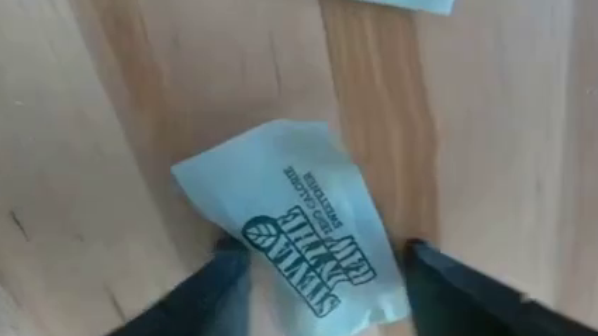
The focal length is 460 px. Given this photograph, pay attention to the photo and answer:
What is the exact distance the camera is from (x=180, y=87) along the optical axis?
86 mm

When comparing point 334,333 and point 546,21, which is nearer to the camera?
point 546,21

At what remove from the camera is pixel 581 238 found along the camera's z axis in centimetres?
10.5

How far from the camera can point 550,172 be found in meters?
0.097

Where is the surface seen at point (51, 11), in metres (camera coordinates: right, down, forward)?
(-0.043, -0.027, 0.080)

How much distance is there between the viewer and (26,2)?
0.259 feet

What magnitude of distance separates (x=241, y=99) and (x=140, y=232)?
3.9 cm

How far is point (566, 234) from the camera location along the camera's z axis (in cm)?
10.4

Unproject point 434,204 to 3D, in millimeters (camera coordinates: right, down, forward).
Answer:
(29, 8, 100)

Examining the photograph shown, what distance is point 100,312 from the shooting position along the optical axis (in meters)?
0.113

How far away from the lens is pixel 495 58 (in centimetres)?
8.5

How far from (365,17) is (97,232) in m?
0.073

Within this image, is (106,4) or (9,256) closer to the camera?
(106,4)

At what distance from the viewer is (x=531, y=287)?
0.112 meters

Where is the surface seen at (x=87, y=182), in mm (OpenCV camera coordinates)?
(-44, 3, 95)

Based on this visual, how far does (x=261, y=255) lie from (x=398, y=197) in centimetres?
3.3

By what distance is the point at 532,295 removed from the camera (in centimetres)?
11.3

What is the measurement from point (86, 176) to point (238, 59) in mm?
41

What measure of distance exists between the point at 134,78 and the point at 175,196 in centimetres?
2.6

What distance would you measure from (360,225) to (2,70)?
77 mm

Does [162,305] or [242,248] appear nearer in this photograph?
[162,305]
